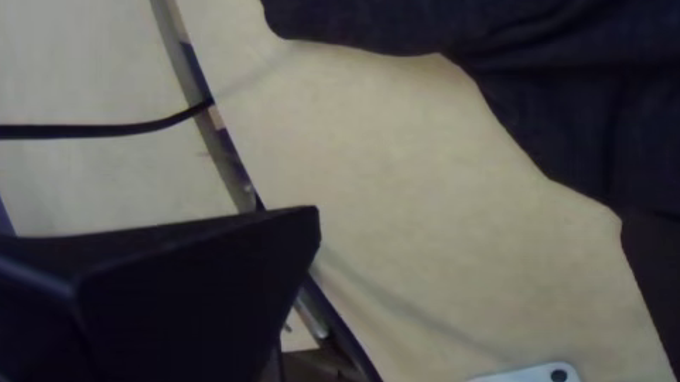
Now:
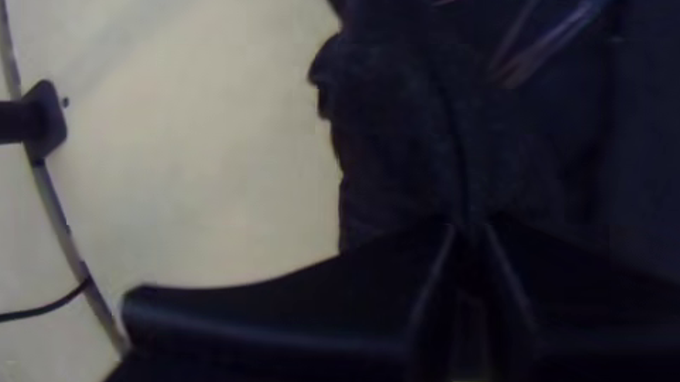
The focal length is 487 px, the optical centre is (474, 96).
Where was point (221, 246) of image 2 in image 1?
hidden
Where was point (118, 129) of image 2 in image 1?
out of view
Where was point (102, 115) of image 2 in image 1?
out of view
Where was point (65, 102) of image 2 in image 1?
out of view
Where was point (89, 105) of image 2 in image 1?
out of view
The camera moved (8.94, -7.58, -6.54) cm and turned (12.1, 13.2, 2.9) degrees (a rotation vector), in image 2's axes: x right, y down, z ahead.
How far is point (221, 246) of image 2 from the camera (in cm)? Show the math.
Same point in image 1: hidden, so can't triangulate
Depth ~ 24.1 cm
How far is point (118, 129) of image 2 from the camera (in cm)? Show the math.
Same point in image 1: out of view, so can't triangulate
Depth ~ 24.0 cm
